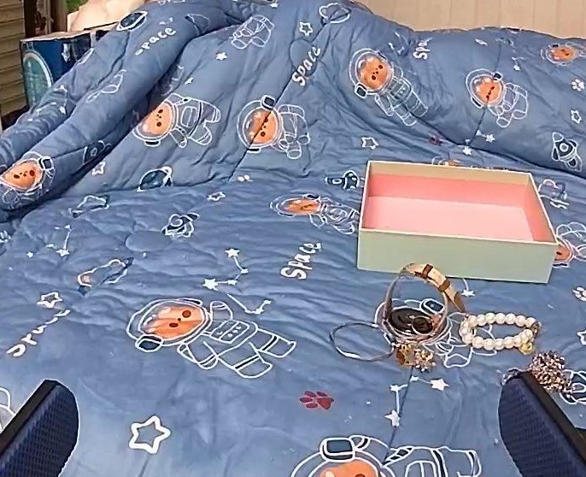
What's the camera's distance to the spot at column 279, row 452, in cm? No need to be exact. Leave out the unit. 29
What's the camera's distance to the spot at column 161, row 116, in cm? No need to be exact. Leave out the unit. 67
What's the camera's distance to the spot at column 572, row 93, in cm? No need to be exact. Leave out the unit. 76
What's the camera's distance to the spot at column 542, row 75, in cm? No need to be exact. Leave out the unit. 77
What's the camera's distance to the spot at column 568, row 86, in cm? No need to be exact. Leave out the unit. 76
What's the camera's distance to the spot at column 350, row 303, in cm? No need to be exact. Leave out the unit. 45
